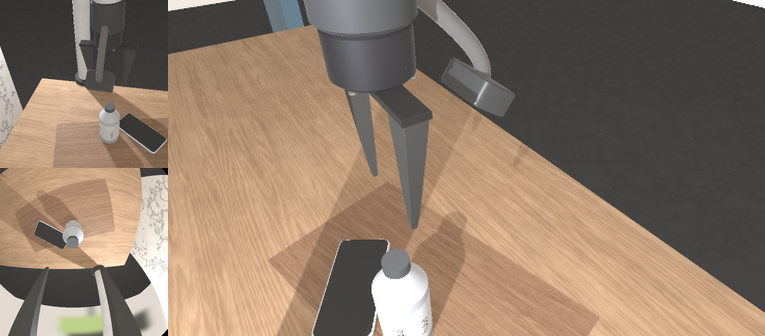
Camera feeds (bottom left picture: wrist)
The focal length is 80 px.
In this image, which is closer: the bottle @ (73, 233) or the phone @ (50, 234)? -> The bottle, I think.
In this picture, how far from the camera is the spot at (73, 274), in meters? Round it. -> Somewhere near 1.58 meters.
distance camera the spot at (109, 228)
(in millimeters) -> 317 millimeters or so.
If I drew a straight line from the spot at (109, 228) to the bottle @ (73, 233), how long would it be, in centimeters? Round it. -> Just about 20 centimeters.
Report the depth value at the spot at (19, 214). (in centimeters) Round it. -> I'd say 22 centimeters.
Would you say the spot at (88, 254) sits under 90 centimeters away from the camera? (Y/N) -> Y.
